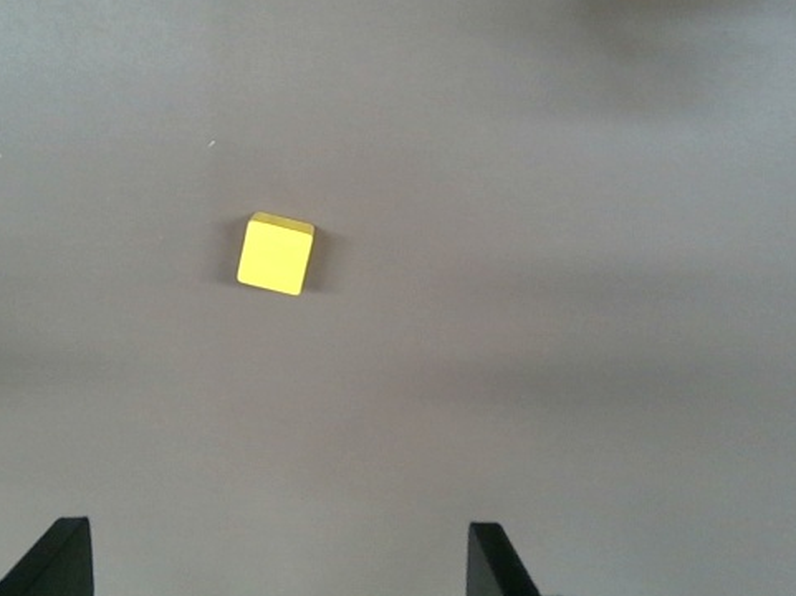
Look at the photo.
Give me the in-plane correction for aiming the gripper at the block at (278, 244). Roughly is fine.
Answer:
left: 0.02m and up: 0.07m
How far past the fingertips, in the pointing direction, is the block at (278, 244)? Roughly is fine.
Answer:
~0.33m
